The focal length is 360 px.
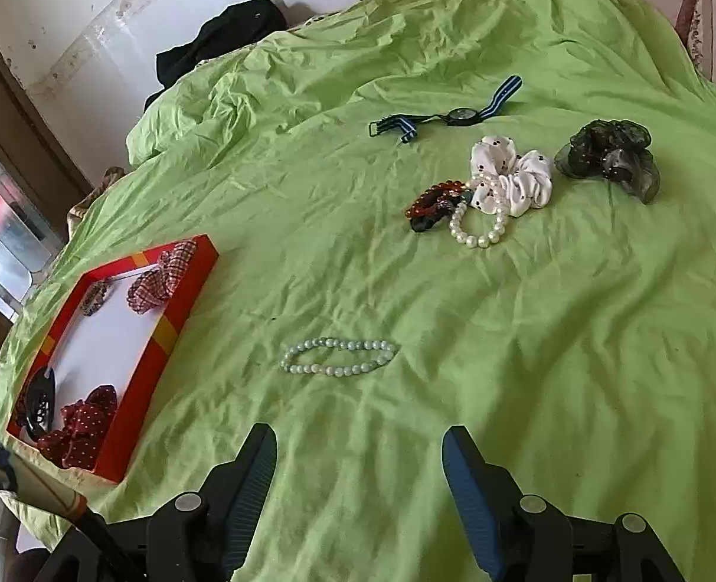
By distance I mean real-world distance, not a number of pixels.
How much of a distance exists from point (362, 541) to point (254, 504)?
93 millimetres

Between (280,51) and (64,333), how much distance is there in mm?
576

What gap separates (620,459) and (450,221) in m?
0.220

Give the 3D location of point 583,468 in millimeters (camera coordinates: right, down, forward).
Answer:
(110, 82, 134)

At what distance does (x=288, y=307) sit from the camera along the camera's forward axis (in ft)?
0.928

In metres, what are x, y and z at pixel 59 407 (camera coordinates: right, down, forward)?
(-0.338, 0.117, 0.288)

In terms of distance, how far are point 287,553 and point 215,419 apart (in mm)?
110

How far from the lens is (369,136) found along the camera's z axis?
0.454 meters

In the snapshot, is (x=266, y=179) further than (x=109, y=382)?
Yes

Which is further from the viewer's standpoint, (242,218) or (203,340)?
(242,218)

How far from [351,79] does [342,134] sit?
125mm

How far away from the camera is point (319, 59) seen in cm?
51.8

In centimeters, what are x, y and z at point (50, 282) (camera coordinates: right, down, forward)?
(-63.6, -4.4, 55.2)

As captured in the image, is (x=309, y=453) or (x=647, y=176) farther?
(x=647, y=176)

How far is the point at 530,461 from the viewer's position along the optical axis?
0.484 ft

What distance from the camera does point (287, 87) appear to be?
1.781 feet

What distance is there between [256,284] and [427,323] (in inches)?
6.38

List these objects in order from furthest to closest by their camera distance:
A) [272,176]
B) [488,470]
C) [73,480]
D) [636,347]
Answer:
[272,176]
[73,480]
[636,347]
[488,470]

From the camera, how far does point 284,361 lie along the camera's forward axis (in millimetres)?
247

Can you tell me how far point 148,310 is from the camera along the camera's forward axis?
1.123ft

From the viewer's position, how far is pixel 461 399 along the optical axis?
0.605ft

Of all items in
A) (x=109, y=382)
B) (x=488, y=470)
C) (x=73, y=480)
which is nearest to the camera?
(x=488, y=470)

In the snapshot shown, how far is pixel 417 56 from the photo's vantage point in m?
0.477
